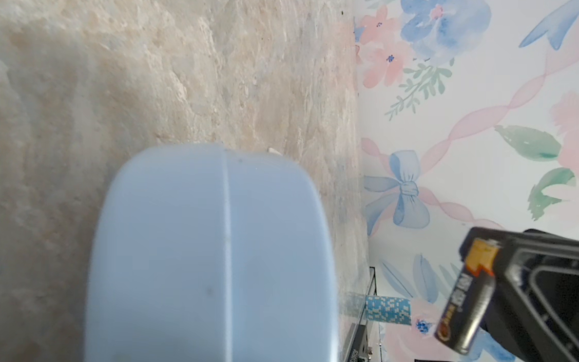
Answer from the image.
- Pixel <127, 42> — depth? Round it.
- Around 5 inches.
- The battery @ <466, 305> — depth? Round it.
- Around 7 inches.
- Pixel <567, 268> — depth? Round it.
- Around 7 inches.
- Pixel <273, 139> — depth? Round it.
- Around 10 inches.
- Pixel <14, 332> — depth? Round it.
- Around 3 inches.
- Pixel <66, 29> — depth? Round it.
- Around 4 inches.
